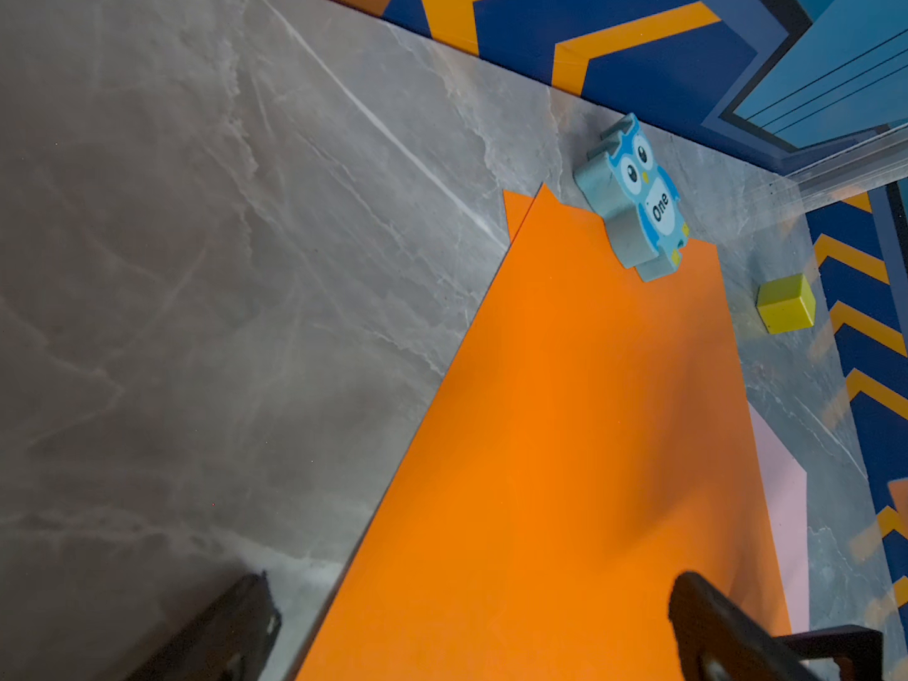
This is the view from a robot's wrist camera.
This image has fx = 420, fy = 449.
- If a finger tracing straight across the picture must touch the small yellow cube at (784, 295) before the blue owl toy at (622, 180), does it start from the left or right?
- right
- If the camera pans right, does the small yellow cube at (784, 295) leave the frame earlier or later than whatever is at the centre right now?
- later
- Would it be incorrect to say the small yellow cube at (784, 295) sits farther from the lens than the blue owl toy at (622, 180)?
- no
- Which side edge, left or right, could the pink paper at (784, 478) reach with the shorter sideways trip?
- right
